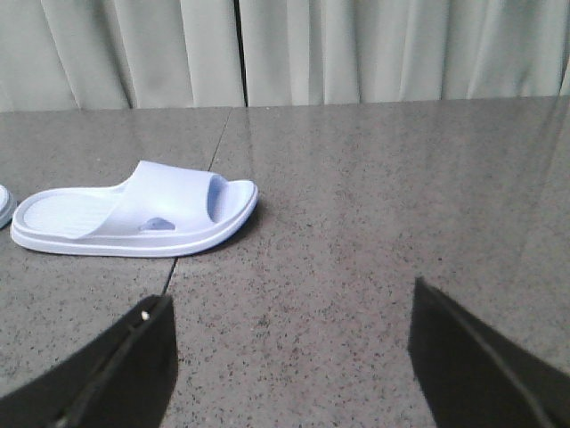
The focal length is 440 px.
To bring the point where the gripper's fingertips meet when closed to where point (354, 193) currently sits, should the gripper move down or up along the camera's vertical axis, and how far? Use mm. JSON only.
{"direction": "up", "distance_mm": 43}

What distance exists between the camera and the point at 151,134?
664mm

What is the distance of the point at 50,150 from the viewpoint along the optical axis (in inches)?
24.65

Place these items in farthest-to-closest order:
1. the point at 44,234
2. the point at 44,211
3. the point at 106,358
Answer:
the point at 44,211
the point at 44,234
the point at 106,358

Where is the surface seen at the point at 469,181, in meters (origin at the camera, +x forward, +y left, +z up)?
(0.504, -0.214, 0.026)

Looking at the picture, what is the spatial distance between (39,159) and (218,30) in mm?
320

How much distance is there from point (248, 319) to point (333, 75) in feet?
1.629

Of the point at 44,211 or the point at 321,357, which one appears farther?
the point at 44,211

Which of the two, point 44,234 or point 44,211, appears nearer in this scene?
point 44,234

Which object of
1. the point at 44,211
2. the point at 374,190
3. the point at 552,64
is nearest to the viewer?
the point at 44,211

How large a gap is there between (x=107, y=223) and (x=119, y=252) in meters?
0.031

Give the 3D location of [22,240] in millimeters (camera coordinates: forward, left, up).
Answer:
(415, 243, -34)

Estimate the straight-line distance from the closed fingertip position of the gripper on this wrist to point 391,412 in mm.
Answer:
194

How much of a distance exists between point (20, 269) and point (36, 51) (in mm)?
455

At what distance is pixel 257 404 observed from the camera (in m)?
0.280

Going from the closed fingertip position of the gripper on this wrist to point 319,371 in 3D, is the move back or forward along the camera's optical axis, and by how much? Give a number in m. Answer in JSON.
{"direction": "forward", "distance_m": 0.182}

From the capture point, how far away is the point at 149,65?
71.9 cm

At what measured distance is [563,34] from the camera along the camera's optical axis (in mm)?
680

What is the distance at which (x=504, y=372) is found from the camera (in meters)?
0.074

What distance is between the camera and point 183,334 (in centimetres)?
33.0

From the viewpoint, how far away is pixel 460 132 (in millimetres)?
622

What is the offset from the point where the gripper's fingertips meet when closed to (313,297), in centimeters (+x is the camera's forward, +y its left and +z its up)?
(24.1, -2.2, -4.4)

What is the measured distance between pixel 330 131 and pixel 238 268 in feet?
1.060

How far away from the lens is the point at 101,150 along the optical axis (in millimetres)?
619

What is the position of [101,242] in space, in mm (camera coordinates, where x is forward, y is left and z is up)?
(406, 166, -35)

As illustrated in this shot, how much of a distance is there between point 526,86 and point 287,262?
575 millimetres
